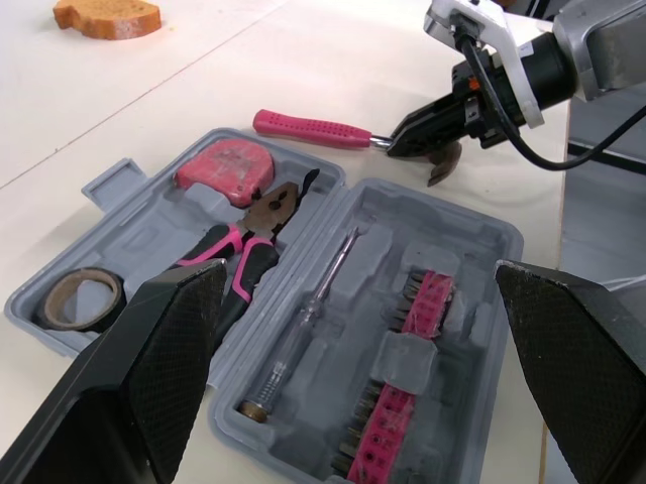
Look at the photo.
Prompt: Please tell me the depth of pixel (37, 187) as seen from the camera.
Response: The distance between the camera and pixel (37, 187) comes out to 0.283 m.

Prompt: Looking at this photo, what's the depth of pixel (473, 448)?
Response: The distance between the lens and pixel (473, 448) is 0.176 m.

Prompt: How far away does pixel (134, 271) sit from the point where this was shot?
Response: Along the camera's viewing axis, pixel (134, 271) is 0.232 m out.

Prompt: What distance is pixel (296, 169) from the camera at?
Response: From the lens, pixel (296, 169) is about 0.300 m away.

